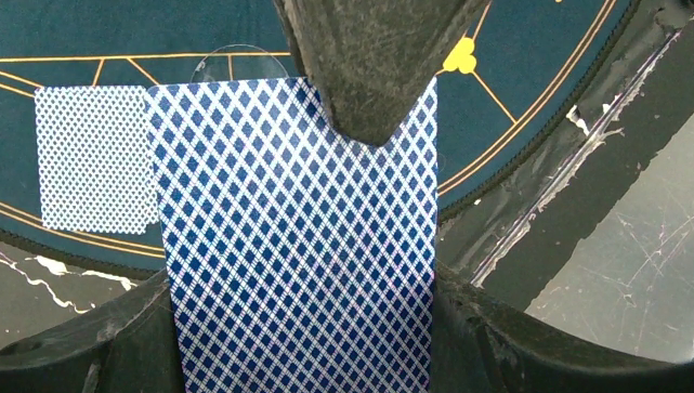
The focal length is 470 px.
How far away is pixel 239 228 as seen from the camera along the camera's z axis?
0.335 ft

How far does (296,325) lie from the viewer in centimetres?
11.0

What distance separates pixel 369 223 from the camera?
10.9 cm

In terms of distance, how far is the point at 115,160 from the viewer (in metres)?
0.282

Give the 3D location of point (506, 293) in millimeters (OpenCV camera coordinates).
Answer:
(124, 76, 372)

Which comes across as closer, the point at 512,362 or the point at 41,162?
the point at 512,362

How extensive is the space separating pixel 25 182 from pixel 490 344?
0.977 ft

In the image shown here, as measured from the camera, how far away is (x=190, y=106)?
0.094 meters

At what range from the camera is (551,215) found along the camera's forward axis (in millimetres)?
359

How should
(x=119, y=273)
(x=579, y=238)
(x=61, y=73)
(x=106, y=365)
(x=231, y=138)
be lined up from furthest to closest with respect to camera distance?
(x=579, y=238) → (x=119, y=273) → (x=61, y=73) → (x=231, y=138) → (x=106, y=365)

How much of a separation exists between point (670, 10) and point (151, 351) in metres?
0.391

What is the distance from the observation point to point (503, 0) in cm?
30.1

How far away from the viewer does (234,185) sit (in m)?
0.100

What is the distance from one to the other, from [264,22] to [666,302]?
39.6 centimetres

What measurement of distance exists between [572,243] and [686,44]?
16.0 cm

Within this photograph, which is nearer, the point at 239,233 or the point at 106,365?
the point at 106,365

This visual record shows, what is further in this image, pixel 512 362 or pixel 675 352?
pixel 675 352

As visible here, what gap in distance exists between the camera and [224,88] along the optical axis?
0.095 m

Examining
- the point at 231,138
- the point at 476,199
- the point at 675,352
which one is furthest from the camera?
the point at 675,352

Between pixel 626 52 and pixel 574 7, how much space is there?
56 millimetres

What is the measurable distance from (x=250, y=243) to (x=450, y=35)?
0.193ft

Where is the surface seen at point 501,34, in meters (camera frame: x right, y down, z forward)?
(0.099, -0.105, 0.307)

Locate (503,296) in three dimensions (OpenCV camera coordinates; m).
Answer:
(0.122, 0.078, 0.371)
